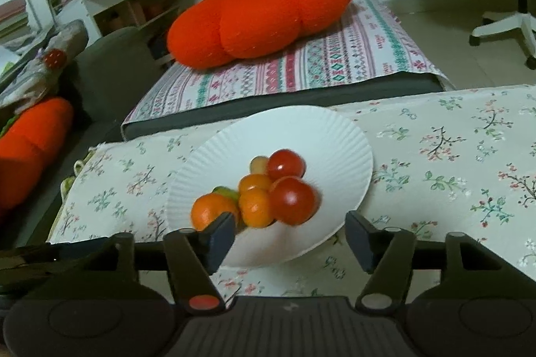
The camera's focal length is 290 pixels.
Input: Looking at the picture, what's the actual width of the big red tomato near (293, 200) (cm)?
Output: 4.3 cm or so.
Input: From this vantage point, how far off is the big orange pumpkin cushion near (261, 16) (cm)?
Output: Depth: 38.6 cm.
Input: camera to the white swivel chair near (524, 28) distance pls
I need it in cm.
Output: Maybe 88.0 cm.
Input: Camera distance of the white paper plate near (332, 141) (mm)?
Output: It's roughly 303 mm from the lens.
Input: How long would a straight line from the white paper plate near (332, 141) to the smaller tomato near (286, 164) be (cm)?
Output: ~5.3 cm
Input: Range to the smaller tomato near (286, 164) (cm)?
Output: Estimated at 29.1 cm.
